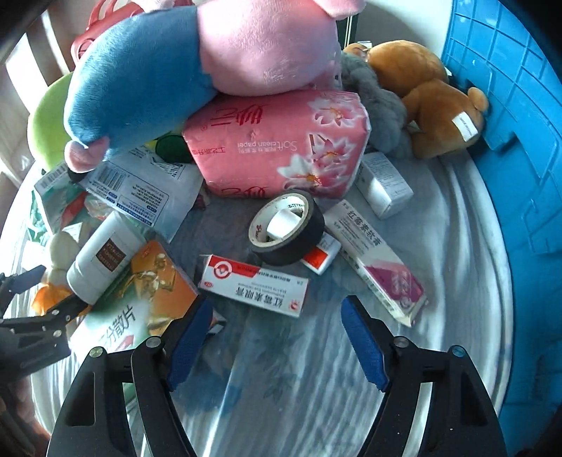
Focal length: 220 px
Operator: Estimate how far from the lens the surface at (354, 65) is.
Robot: 13.6 cm.
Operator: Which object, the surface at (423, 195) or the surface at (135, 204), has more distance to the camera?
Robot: The surface at (423, 195).
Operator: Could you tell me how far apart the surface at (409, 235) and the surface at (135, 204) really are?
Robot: 22.2 cm.
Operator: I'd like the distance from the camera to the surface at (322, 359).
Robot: 13.6 cm.
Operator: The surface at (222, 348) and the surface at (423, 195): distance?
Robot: 22.2 cm.
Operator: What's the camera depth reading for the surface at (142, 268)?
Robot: 14.3 cm.
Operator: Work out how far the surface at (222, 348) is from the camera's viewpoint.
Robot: 14.2 cm.
